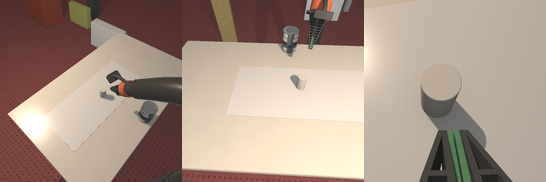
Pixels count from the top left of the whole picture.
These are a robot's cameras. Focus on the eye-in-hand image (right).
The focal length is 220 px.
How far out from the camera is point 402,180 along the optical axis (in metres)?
0.21

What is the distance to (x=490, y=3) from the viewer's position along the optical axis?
0.31m

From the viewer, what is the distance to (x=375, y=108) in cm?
23.7

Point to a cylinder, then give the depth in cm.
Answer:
[439,89], 19.1 cm

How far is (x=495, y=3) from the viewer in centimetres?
31.2

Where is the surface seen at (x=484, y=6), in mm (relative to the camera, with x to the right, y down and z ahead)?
(39, -116, 308)

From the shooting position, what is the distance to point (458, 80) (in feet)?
0.65

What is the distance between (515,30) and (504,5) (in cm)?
4.2

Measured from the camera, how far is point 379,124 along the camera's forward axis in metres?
0.23

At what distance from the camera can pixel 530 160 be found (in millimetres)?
241

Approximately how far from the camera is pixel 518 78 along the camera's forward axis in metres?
0.27

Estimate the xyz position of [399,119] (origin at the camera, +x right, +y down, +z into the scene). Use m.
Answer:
(-0.060, 0.031, 0.237)

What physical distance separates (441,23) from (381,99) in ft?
0.41
